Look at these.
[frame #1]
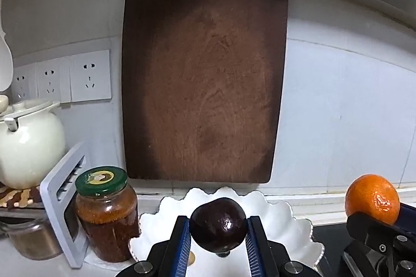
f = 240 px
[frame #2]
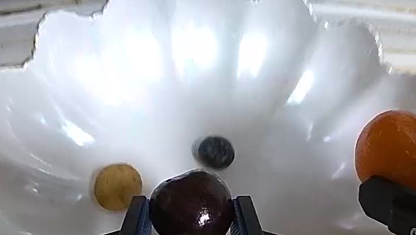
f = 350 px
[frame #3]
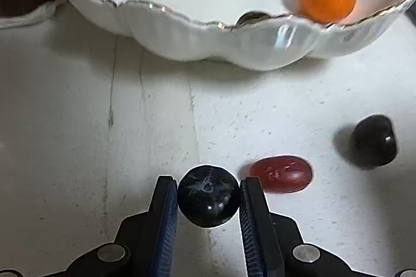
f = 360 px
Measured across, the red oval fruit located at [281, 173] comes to 19 mm.
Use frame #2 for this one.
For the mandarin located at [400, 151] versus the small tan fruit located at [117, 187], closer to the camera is the mandarin.
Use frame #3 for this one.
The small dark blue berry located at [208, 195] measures 23 mm across.
